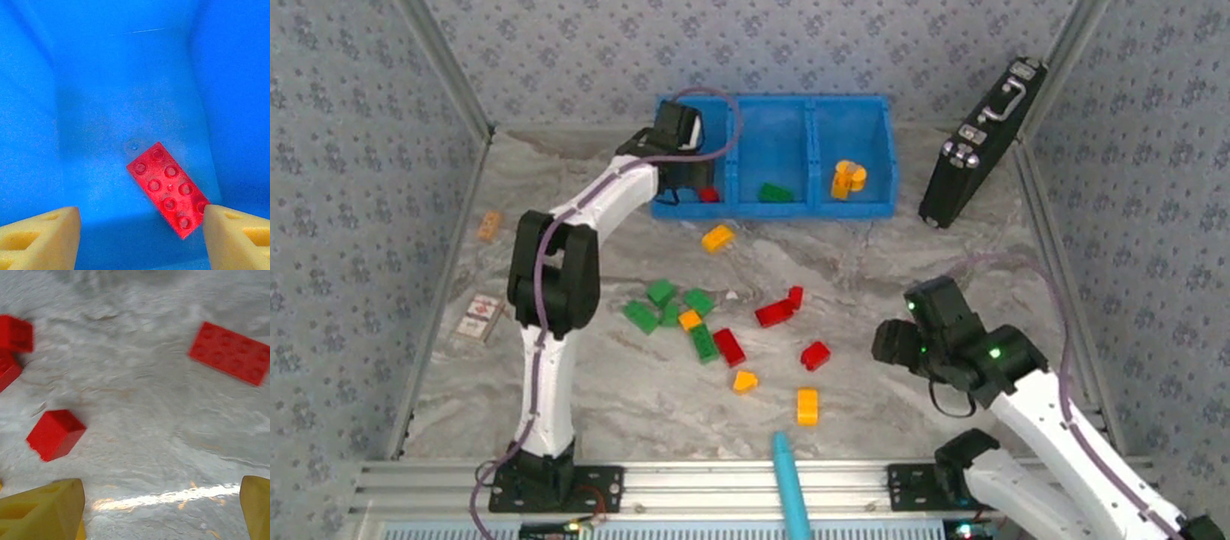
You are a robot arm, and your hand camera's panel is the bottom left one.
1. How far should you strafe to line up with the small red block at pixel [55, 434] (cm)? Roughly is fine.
left 10 cm
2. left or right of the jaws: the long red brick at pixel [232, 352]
right
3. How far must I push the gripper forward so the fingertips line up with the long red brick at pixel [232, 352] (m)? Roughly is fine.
~0.11 m
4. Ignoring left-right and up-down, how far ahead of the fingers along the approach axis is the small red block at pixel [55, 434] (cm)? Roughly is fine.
~10 cm
